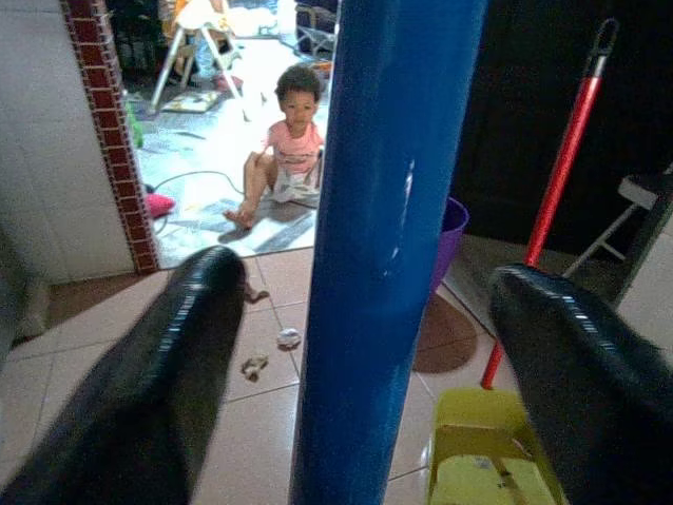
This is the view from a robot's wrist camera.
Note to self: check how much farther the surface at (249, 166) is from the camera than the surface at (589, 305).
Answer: 1408 millimetres.
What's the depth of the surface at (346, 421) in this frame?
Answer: 91 millimetres.
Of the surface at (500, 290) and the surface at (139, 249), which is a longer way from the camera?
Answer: The surface at (139, 249).
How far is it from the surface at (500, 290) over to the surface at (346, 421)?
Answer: 47 millimetres.
